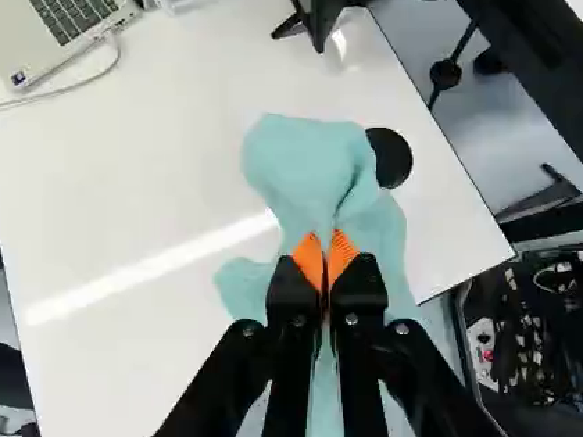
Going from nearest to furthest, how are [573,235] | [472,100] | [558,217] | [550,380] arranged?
[558,217]
[550,380]
[573,235]
[472,100]

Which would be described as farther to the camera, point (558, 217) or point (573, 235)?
point (573, 235)

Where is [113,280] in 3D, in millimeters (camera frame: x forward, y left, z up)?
(444, 220, -76)

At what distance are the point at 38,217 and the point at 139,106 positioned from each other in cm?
19.6

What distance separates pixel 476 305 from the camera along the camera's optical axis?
3.297 feet

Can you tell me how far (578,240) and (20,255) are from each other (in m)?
1.507

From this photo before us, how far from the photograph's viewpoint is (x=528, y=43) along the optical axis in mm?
377

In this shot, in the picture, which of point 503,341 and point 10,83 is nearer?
point 10,83

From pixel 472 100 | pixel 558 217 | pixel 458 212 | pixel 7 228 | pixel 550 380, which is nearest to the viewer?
pixel 458 212

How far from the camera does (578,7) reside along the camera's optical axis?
0.268m

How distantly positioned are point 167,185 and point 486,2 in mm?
456

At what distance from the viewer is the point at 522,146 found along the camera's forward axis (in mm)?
1180

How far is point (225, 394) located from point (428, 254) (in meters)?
0.353

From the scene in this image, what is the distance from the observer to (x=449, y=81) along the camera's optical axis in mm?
453

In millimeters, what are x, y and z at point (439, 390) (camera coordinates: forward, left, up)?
(102, -45, -52)

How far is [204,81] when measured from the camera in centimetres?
48.0

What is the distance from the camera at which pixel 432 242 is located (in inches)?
16.08

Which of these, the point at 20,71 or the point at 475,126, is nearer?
the point at 20,71

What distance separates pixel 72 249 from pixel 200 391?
0.426m

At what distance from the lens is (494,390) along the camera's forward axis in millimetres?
950

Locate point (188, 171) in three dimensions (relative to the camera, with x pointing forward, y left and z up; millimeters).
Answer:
(459, 138, 65)

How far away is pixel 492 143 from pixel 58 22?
1324mm

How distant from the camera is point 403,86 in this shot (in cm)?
44.8
